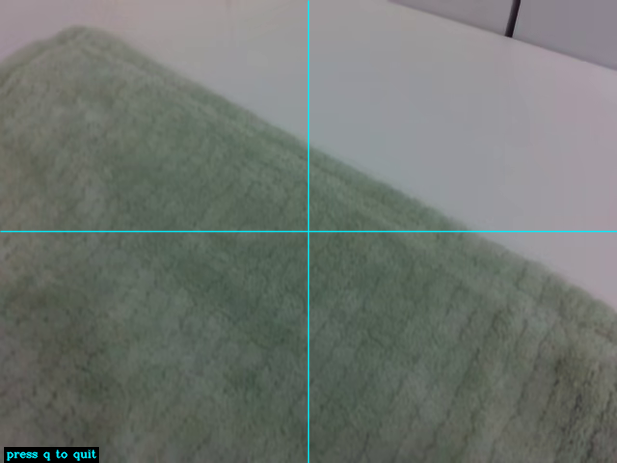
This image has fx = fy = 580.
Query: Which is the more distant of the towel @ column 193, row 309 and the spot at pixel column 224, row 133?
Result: the spot at pixel column 224, row 133
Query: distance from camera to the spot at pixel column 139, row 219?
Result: 24.5 cm
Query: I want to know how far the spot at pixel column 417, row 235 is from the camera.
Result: 23.6 cm
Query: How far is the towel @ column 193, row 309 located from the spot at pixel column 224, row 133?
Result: 9.1 cm
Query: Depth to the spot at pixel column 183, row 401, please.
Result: 19.9 cm
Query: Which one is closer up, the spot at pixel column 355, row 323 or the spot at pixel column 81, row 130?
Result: the spot at pixel column 355, row 323
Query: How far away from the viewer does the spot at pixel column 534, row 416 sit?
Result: 19.4 cm
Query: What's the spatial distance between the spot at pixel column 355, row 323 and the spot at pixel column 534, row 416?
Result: 6.7 cm
